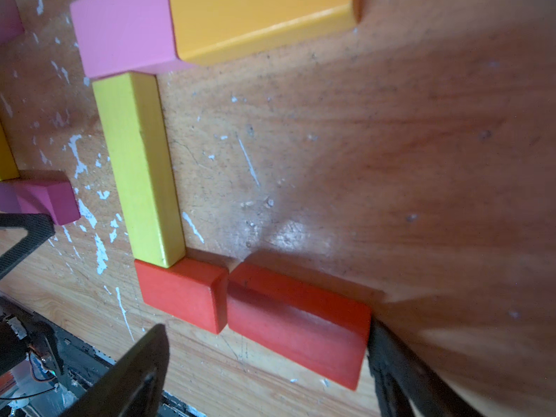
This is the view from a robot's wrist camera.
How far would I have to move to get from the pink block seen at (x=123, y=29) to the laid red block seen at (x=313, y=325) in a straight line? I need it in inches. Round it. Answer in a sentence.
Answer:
The laid red block seen at (x=313, y=325) lies at a distance from the pink block seen at (x=123, y=29) of about 5 inches.
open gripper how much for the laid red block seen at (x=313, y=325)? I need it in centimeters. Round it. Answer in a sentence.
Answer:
The width across the laid red block seen at (x=313, y=325) works out to 3 centimeters.
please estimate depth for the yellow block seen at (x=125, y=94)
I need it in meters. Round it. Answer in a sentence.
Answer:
The z-distance from the camera to the yellow block seen at (x=125, y=94) is 0.11 meters.
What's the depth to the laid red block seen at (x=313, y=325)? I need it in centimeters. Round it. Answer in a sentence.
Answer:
The laid red block seen at (x=313, y=325) sits 9 centimeters from the camera.
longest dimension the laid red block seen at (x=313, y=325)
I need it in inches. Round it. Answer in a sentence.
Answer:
The true length of the laid red block seen at (x=313, y=325), not its pixel size, is 2 inches.
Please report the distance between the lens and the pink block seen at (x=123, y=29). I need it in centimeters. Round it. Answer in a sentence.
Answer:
The distance from the camera to the pink block seen at (x=123, y=29) is 10 centimeters.
